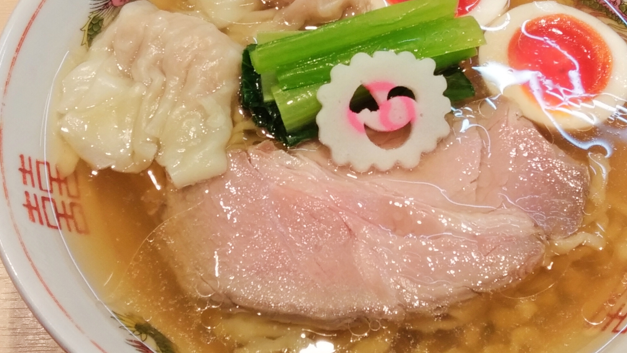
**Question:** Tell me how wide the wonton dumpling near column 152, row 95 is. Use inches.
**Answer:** 2.0

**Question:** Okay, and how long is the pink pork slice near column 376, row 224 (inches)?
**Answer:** 4.4

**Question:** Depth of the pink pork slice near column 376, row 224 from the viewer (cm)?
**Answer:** 23.4

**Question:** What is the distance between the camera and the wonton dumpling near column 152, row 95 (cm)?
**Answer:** 24.4

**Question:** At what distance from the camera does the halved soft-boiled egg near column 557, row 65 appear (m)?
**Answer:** 0.264

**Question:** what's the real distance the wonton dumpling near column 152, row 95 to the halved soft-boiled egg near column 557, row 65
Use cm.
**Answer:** 11.8

